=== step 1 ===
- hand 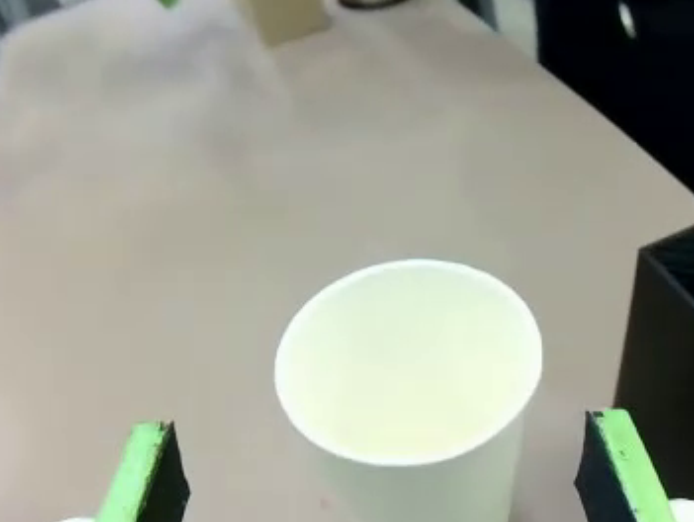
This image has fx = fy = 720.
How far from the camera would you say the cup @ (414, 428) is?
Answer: Approximately 31.1 cm.
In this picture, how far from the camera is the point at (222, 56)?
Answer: Approximately 81.3 cm.
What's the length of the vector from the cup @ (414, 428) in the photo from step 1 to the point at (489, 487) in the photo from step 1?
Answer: Approximately 8.0 cm.
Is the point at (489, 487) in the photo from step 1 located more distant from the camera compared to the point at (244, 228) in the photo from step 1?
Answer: No.
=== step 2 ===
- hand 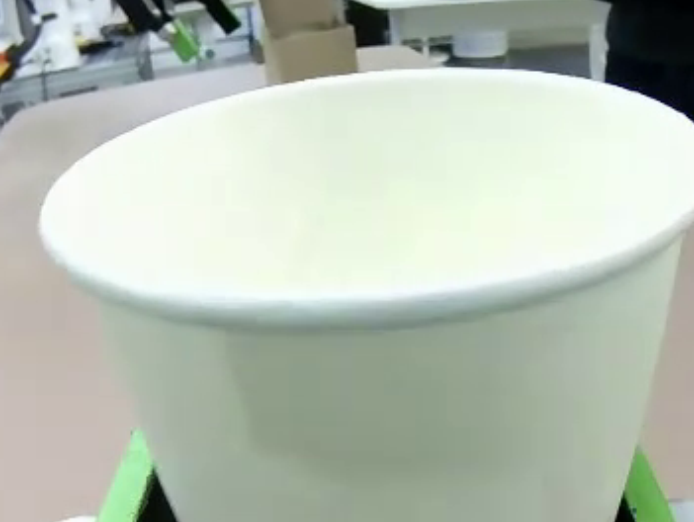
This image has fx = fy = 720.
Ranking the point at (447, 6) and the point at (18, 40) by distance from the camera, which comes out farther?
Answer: The point at (18, 40).
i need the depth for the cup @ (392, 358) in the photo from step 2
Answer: Approximately 6.2 cm.
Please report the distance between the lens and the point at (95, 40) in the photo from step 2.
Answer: Approximately 267.2 cm.
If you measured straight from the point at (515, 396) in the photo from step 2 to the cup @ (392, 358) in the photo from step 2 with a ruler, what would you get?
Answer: Approximately 1.4 cm.
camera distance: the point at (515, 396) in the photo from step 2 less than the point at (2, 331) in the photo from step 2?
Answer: Yes.
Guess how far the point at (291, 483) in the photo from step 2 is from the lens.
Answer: Approximately 7.1 cm.
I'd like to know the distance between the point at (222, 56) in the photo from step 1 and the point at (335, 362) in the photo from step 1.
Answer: Approximately 62.5 cm.
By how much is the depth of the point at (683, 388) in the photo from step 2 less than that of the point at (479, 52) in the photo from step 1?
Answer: 43.1 cm.
